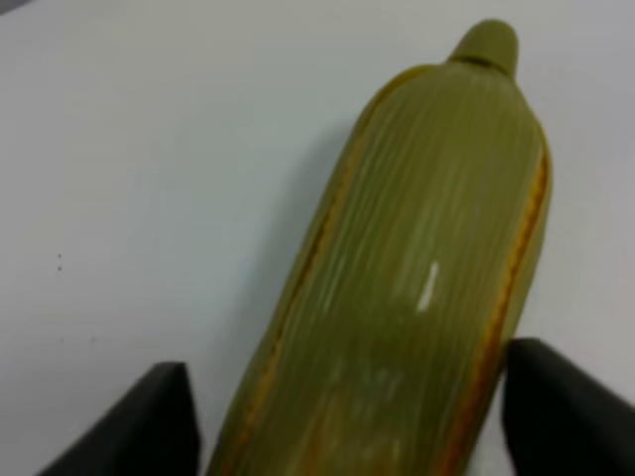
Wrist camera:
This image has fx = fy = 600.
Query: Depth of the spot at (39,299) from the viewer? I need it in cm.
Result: 16.6 centimetres
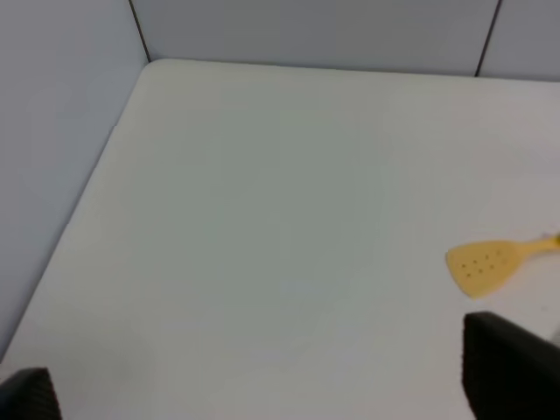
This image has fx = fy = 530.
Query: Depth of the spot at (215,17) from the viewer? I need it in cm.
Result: 63.2 centimetres
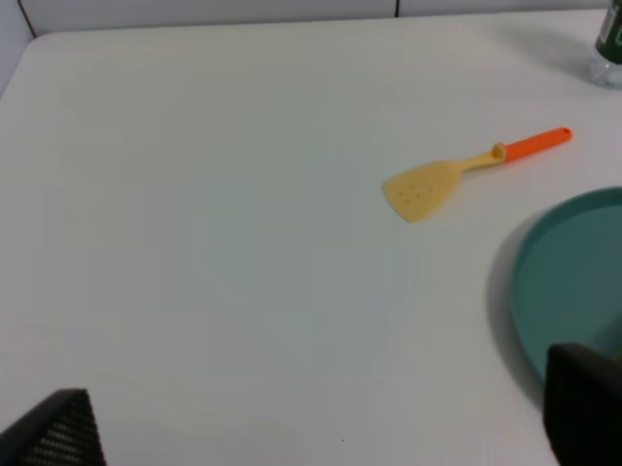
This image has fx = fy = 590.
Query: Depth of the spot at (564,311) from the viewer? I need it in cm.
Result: 41.5 centimetres
